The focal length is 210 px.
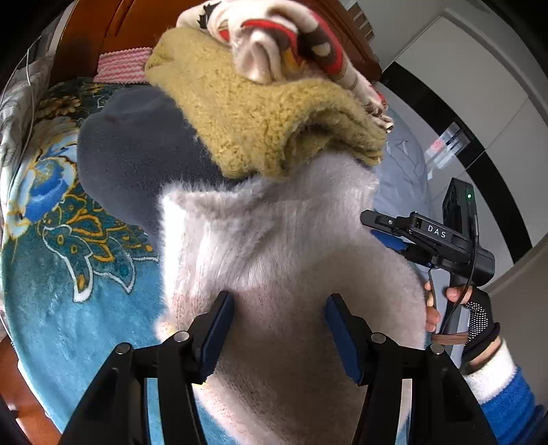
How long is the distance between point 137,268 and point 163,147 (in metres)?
0.111

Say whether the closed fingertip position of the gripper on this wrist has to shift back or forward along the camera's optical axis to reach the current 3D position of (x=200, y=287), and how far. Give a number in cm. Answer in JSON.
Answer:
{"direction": "back", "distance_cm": 2.3}

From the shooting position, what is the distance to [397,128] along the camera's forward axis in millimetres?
775

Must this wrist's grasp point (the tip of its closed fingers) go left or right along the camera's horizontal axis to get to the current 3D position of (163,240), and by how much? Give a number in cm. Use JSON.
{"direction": "left", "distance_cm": 5.6}

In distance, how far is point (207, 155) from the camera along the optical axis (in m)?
0.095

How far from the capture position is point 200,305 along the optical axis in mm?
106

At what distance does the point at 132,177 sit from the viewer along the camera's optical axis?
0.271ft

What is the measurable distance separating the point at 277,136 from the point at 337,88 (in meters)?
0.041

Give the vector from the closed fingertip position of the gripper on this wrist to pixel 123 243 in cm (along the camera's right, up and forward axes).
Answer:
(-13.5, 3.2, 2.1)

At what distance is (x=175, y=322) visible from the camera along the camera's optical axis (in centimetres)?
10.0

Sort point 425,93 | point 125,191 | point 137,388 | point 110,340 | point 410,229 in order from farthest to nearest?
1. point 425,93
2. point 410,229
3. point 110,340
4. point 125,191
5. point 137,388

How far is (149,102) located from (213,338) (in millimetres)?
149

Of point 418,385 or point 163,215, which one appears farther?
point 163,215

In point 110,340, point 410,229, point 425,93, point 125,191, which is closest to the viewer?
point 125,191

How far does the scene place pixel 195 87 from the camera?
0.076 metres

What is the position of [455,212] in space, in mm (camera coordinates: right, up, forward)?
(208, 33, 176)

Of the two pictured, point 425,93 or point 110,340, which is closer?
point 110,340

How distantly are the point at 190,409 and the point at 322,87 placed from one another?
0.114m

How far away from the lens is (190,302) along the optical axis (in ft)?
0.341

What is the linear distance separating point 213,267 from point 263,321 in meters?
0.043

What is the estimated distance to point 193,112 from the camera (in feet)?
0.279

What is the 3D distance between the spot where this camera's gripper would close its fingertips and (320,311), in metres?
0.033

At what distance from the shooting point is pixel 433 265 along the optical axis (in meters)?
0.214

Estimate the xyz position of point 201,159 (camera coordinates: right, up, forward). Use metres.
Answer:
(-0.037, 0.040, 0.095)

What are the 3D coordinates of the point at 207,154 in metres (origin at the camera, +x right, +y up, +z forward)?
(-0.034, 0.043, 0.095)

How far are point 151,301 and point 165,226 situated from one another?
8.7 cm
